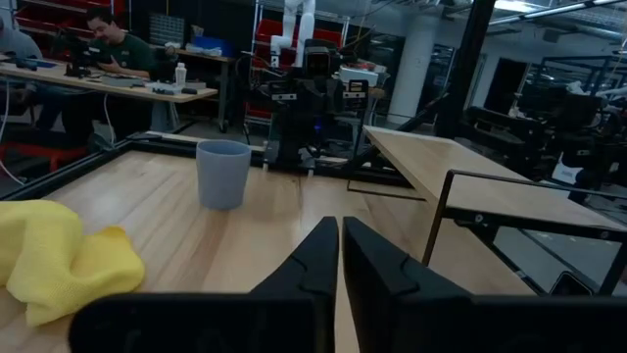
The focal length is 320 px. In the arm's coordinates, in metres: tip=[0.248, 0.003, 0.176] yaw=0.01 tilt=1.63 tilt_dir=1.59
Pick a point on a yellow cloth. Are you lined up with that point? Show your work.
Yellow cloth: at (66, 268)
Spot straight below the gripper: below the image
Offset right in the image ≈ -0.202 m
Offset up in the image ≈ 0.132 m
Image right, in the arm's axes = (cos(yaw), sin(yaw)) = (cos(0.01), sin(0.01)) = (1.000, 0.010)
Image up, in the arm's axes = (-sin(yaw), cos(yaw)) = (-0.010, 1.000)
Move = offset right × image right + offset up × image up = -0.202 × (1.000, 0.010) + 0.132 × (-0.010, 1.000) = (-0.203, 0.130) m
Target = tip + move = (0.248, 0.003) + (-0.203, 0.130) = (0.045, 0.133) m
Length of the move = √((-0.203)² + 0.130²) = 0.241 m
Lined up (within 0.02 m)? 0.241 ≥ 0.02, so no
